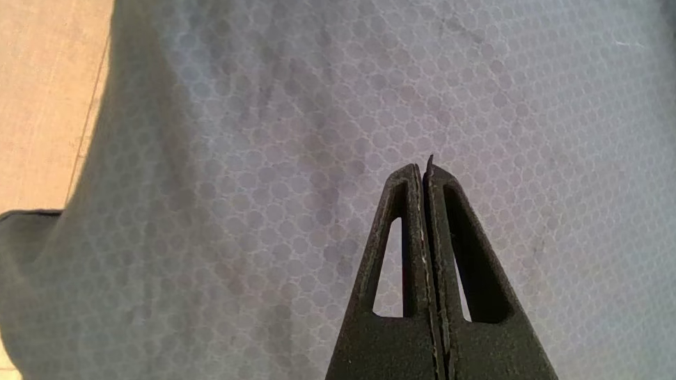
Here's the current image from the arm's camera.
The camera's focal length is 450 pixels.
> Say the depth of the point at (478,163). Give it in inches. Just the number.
8.1
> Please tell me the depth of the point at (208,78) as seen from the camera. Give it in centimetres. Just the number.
18.2
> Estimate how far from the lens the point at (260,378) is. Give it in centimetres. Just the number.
18.7
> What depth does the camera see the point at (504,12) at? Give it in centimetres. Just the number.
21.0
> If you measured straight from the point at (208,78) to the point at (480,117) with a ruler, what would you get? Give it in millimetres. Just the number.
119
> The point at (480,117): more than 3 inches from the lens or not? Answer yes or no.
Yes.
